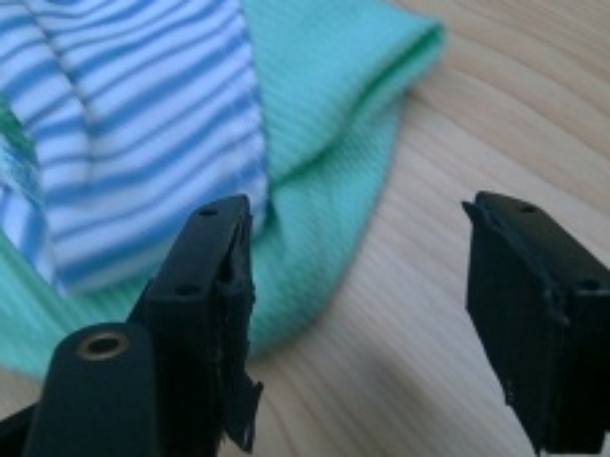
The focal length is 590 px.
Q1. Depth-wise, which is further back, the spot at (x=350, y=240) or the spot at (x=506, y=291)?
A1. spot at (x=350, y=240)

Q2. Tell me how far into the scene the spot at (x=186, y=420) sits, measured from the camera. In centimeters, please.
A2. 7.3

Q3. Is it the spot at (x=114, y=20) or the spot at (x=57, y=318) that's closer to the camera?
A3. spot at (x=57, y=318)

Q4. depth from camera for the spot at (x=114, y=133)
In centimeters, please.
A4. 12.3

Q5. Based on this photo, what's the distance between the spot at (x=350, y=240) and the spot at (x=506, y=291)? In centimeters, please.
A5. 5.8

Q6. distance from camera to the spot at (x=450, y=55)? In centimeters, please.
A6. 17.4

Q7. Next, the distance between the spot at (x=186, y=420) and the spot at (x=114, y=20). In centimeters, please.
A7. 11.4

